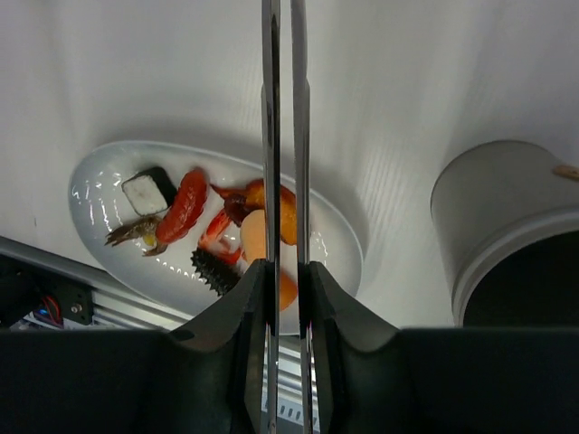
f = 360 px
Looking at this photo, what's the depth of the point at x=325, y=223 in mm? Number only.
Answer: 326
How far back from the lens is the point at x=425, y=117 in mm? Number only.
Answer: 282
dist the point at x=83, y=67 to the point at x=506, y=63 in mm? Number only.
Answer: 369
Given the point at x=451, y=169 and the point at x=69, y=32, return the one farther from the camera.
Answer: point at x=69, y=32
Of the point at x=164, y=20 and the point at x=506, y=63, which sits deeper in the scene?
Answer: point at x=164, y=20
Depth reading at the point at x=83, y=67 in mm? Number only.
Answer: 340
